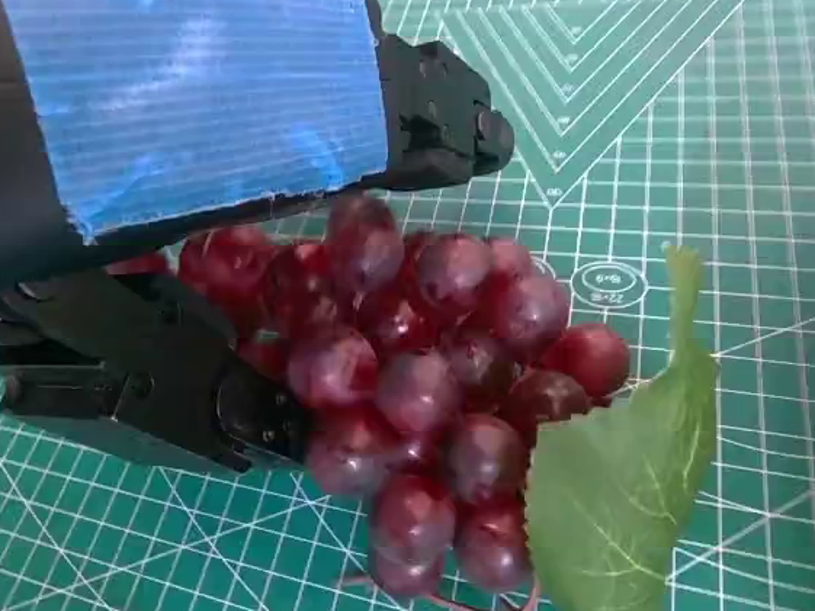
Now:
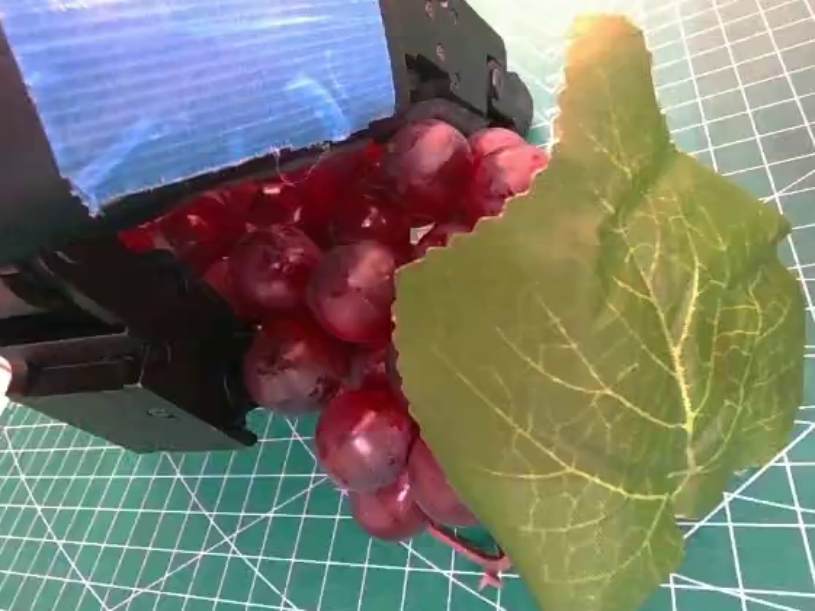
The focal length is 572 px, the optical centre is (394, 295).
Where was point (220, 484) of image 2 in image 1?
[201, 484]
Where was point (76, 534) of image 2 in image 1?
[45, 498]
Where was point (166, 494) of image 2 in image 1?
[144, 480]
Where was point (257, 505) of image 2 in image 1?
[238, 514]
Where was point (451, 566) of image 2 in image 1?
[410, 607]
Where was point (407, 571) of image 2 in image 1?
[373, 603]
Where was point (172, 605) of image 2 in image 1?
[151, 589]
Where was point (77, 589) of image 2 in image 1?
[49, 553]
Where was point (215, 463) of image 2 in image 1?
[197, 462]
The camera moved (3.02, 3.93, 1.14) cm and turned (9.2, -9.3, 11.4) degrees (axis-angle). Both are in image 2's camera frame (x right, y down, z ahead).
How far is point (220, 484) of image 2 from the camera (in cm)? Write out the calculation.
Same point in image 1: (201, 484)
Lens distortion: small
Corrected for the turn = (201, 484) rotated by (-9.2, 9.3, -11.4) degrees = (341, 610)
Shift in y = 610 − 484 = 126 px
Pixels from centre = 610 − 295 = 315 px
Depth = (focal length × move down − pixels from centre × move ahead) ÷ shift = (572 × 3.93 − 315 × 1.14) ÷ 126 = (2247.96 − 359.1) ÷ 126 = 1888.86 ÷ 126 = 15.0 cm
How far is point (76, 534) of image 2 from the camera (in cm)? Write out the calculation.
Same point in image 1: (45, 498)
Lens distortion: small
Corrected for the turn = (45, 498) rotated by (-9.2, 9.3, -11.4) degrees = (194, 646)
Shift in x = 194 − 76 = 118 px
Pixels from centre = 194 − 394 = -200 px
Depth = (focal length × move right − pixels from centre × move ahead) ÷ shift = (572 × 3.02 − (-200) × 1.14) ÷ 118 = (1727.44 − (-228)) ÷ 118 = 1955.44 ÷ 118 = 16.6 cm
